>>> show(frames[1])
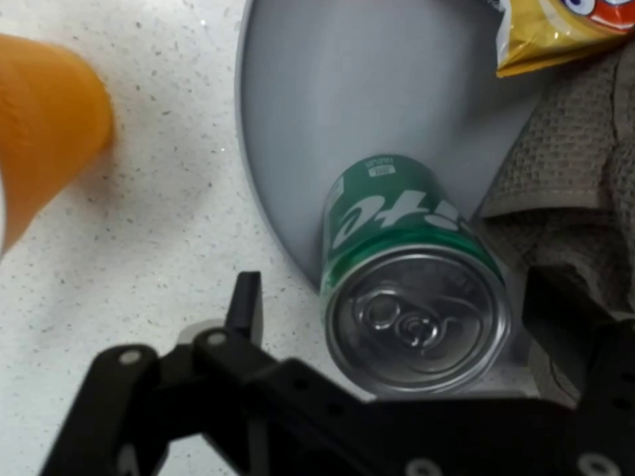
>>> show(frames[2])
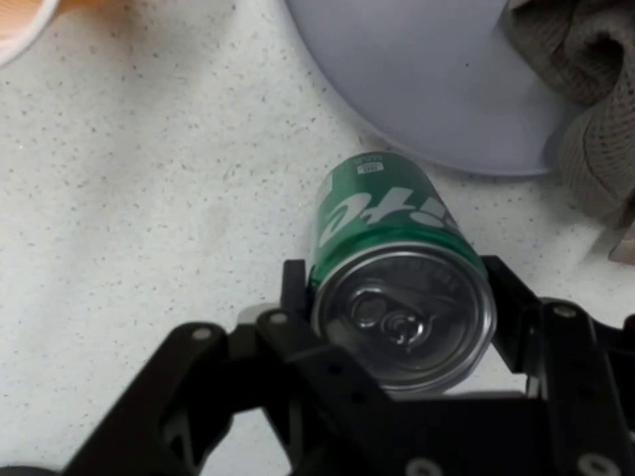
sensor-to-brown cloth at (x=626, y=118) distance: 21.1 centimetres.
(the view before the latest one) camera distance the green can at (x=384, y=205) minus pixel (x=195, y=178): -6.9 centimetres.
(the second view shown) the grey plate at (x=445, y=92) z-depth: 25.5 centimetres.
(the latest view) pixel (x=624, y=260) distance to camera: 28.7 centimetres.
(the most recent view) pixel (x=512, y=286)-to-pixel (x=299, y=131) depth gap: 11.5 centimetres.
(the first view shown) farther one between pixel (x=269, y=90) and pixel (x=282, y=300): Pixel (x=282, y=300).
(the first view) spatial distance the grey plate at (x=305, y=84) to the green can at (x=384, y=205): 8.0 centimetres.
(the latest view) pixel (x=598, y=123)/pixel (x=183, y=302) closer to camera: Pixel (x=598, y=123).
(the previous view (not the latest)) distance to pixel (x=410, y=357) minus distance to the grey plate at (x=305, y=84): -6.1 centimetres.
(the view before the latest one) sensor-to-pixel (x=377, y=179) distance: 19.1 centimetres.
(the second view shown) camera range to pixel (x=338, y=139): 26.8 centimetres.
